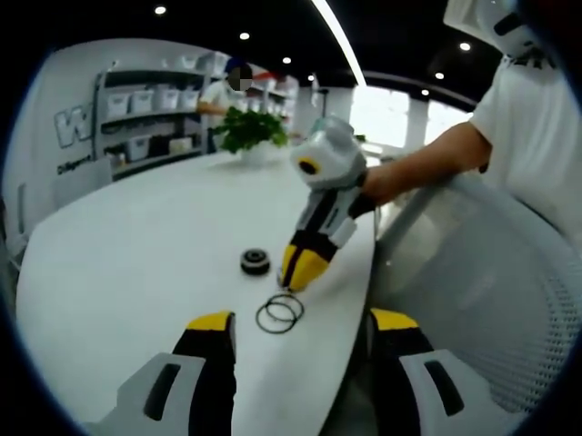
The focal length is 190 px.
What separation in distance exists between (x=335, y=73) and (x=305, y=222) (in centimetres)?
539.4

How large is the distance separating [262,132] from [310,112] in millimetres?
4683

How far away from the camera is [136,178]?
0.712 m

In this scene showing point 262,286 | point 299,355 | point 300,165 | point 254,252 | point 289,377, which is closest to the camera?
point 289,377

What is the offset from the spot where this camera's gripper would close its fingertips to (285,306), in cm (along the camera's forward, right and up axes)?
(9.8, -1.6, -4.0)

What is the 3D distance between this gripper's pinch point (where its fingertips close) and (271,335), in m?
0.089

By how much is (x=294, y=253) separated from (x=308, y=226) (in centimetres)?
3.8

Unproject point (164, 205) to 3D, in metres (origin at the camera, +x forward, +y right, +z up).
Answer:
(0.440, -0.364, 0.049)

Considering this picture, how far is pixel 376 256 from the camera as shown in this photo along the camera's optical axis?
0.347 meters

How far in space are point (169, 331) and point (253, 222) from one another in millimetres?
269

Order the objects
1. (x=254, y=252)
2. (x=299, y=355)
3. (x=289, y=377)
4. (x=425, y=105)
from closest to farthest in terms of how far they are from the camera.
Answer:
(x=289, y=377) < (x=299, y=355) < (x=254, y=252) < (x=425, y=105)

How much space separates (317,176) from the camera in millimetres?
214

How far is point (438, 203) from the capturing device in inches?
9.52

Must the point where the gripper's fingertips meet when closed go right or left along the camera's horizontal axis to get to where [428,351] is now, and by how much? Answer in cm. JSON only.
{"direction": "right", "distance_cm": 5.3}

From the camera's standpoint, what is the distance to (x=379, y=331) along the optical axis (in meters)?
0.079

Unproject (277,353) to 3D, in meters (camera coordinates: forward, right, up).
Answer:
(0.158, -0.018, -0.128)

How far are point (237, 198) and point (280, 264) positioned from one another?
0.292 m

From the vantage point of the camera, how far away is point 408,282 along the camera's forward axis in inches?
8.79

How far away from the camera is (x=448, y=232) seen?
19.2 cm

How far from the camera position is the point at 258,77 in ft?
9.779

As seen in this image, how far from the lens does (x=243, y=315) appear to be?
19.5 cm

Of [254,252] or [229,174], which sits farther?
[229,174]

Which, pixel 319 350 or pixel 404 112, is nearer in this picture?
pixel 319 350

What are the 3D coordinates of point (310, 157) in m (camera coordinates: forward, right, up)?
(0.198, 0.015, 0.071)

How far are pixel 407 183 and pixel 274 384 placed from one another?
29.8 centimetres

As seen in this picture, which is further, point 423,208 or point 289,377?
point 423,208

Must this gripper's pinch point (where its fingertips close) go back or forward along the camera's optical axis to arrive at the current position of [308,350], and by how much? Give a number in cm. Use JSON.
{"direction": "forward", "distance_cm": 4.9}
